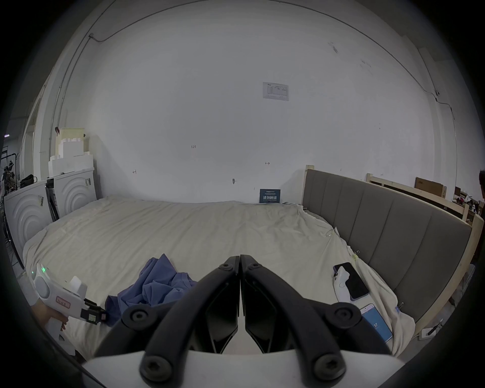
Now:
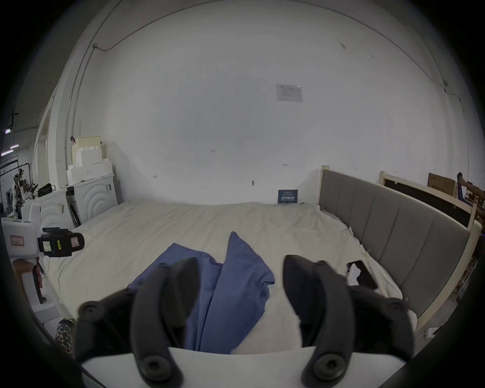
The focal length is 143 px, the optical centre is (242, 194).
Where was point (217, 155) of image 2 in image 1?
[197, 151]
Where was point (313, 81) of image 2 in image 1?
[302, 81]
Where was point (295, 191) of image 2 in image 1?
[278, 191]
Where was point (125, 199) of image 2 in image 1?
[104, 194]
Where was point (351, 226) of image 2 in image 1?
[337, 226]
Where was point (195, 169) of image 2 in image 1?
[174, 165]
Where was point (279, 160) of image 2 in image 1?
[261, 158]
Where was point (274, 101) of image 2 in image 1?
[260, 98]
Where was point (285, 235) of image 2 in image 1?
[264, 235]
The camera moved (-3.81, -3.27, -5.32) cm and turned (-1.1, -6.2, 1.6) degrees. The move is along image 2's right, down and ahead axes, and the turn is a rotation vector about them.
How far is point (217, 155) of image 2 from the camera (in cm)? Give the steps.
In image 1: (197, 151)
Lens distortion: small
Corrected for the turn = (197, 151) rotated by (1.1, 6.2, -1.6) degrees = (212, 150)
Shift in x = 212 - 217 = -5 px, too small to triangulate
Depth ≈ 118.2 cm
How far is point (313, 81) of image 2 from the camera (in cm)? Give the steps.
In image 1: (302, 81)
Lens distortion: too large to triangulate
Depth ≈ 91.5 cm
